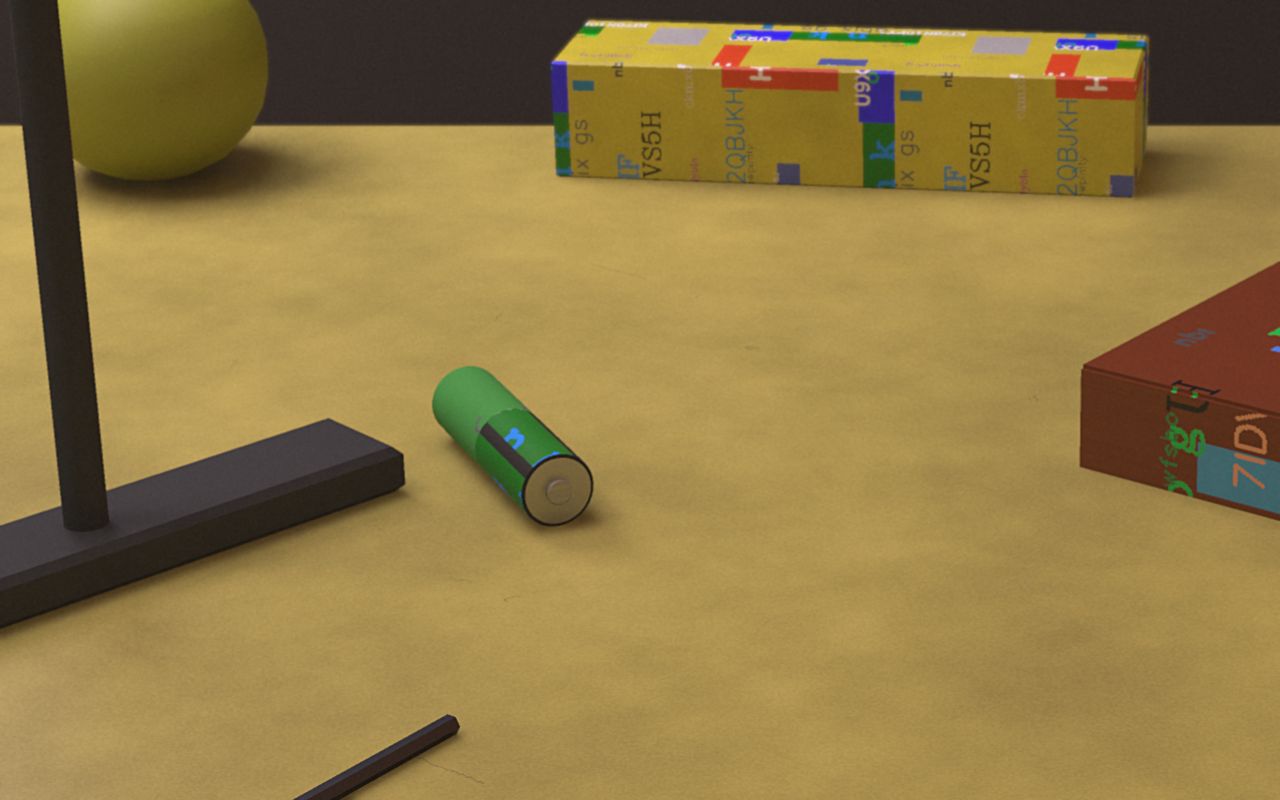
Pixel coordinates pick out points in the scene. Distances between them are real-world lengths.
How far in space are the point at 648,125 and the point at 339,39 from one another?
28.4 centimetres

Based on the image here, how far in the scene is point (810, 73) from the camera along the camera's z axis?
3.383ft

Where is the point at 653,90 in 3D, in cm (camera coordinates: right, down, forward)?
(0.4, -9.4, 104.4)

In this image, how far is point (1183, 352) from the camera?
2.726 ft

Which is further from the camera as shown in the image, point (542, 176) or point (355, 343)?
point (542, 176)

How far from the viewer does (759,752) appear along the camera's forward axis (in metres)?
0.702

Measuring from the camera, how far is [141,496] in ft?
2.648

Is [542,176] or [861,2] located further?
[861,2]

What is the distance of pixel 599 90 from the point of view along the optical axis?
1.048 meters

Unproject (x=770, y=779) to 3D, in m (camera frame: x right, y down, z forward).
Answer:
(0.026, 0.076, 0.691)

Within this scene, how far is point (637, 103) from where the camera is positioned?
104.7 centimetres

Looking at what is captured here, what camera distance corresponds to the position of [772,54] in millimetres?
1047

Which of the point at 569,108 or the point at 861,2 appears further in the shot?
the point at 861,2

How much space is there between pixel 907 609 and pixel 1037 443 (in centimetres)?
10.1

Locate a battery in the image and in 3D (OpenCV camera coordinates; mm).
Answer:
[513,446], at (-30, 11, 817)

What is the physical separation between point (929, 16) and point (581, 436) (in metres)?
0.454

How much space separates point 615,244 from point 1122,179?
0.153 meters

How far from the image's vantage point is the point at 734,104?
104.0 cm
